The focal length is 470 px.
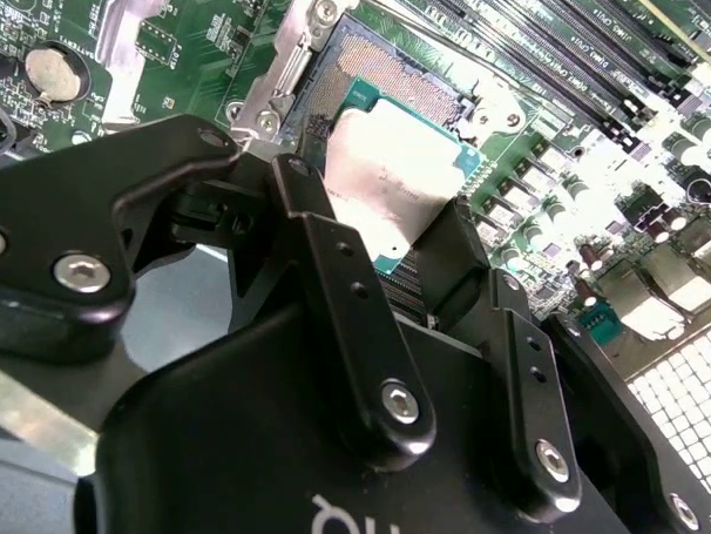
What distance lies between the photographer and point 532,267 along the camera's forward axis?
22.9 centimetres

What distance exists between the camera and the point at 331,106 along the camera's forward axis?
0.594ft

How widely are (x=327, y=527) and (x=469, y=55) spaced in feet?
0.540

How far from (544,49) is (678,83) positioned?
0.157ft

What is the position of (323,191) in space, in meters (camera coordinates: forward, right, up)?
(0.115, -0.008, 0.018)

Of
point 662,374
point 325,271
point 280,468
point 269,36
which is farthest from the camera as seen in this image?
point 662,374

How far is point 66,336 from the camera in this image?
6.0 cm

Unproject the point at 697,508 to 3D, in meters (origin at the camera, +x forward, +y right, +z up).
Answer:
(0.090, 0.066, -0.047)

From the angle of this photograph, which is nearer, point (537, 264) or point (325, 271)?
point (325, 271)

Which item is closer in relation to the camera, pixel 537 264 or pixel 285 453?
pixel 285 453

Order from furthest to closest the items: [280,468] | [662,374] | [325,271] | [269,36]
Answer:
1. [662,374]
2. [269,36]
3. [325,271]
4. [280,468]

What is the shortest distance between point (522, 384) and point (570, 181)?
0.464 feet

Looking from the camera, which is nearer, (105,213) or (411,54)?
(105,213)

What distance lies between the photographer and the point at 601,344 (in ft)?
0.791

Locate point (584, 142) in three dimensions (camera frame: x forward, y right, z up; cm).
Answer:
(19.1, 9.4, 5.1)

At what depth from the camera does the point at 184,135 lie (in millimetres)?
102

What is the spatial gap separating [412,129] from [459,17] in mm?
55

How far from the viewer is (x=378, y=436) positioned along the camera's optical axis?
6.3 centimetres

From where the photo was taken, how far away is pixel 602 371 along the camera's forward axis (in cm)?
11.6

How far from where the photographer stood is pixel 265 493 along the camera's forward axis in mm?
56

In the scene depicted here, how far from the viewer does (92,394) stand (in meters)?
0.062

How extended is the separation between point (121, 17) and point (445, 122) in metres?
0.117

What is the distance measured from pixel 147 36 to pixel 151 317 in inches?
4.16
